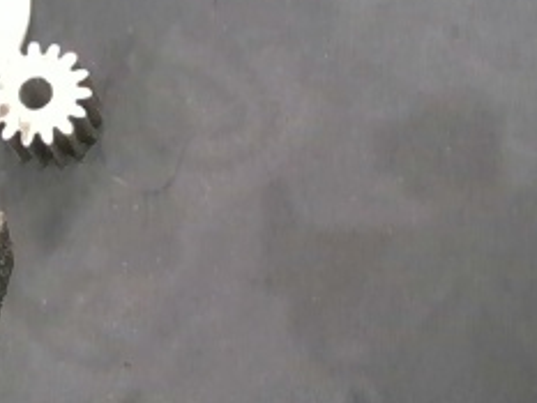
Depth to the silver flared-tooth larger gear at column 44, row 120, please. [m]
I'd estimate 0.346m.
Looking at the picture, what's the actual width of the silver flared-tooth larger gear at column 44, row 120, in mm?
My estimate is 52mm.
